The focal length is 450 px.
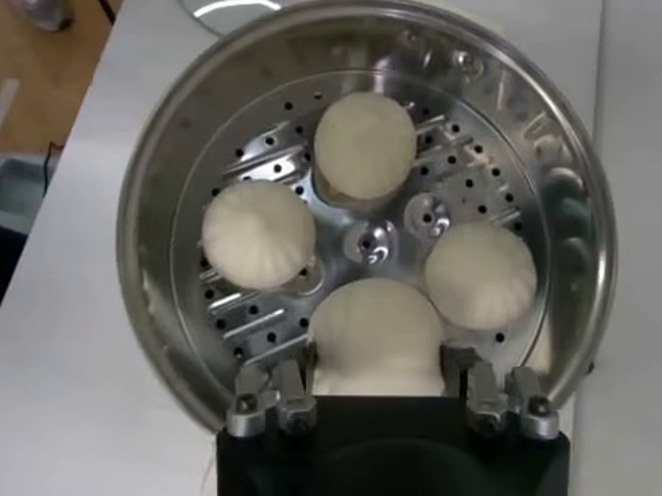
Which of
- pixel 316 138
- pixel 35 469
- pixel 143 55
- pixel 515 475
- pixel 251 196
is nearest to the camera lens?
pixel 515 475

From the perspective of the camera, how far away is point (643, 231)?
1.562ft

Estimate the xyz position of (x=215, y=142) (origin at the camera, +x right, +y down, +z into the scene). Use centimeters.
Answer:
(-8.6, -7.9, 34.0)

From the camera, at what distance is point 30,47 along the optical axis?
4.544ft

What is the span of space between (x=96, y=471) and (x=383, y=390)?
34.5 cm

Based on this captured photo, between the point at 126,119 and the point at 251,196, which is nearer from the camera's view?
the point at 251,196

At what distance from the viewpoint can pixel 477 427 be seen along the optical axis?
0.148 metres

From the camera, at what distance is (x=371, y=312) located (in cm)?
23.5

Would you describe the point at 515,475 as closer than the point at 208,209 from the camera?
Yes

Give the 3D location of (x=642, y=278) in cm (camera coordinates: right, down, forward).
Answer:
(33.8, 3.3, 46.3)

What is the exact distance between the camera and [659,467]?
1.362ft

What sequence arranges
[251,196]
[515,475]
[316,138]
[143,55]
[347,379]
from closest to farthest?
[515,475], [347,379], [251,196], [316,138], [143,55]

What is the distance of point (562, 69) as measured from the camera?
537 millimetres

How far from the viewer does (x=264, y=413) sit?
15.5cm

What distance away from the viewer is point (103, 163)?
1.637ft

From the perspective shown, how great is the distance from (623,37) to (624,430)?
1.530 ft

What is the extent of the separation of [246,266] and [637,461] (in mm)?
424

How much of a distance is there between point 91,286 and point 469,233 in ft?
1.248

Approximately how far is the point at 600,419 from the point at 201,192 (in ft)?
1.412

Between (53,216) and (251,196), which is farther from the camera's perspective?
(53,216)

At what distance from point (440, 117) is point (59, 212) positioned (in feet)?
1.311

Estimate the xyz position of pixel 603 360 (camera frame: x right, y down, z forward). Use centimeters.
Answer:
(28.0, 11.6, 44.0)

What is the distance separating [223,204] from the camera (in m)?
0.295
